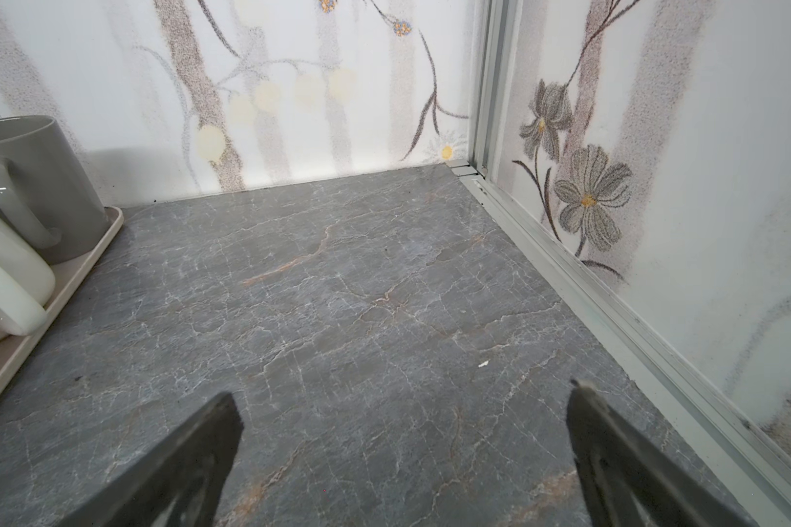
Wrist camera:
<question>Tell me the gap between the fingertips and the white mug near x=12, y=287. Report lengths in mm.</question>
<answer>284</answer>
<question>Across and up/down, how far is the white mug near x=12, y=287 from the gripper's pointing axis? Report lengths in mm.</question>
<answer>left by 254, down by 47</answer>
